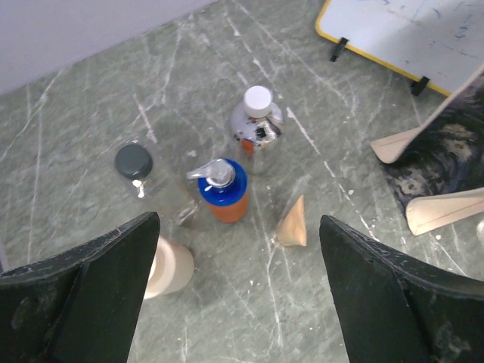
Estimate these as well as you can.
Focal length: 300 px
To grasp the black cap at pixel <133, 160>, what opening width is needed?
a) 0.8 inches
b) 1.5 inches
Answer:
b)
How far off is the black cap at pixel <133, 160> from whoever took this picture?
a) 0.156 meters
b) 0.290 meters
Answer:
b)
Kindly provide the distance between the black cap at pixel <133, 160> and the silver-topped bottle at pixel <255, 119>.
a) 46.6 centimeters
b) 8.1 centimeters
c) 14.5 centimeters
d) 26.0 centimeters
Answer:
c)
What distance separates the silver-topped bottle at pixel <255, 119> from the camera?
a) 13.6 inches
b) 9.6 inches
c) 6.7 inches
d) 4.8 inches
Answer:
a)
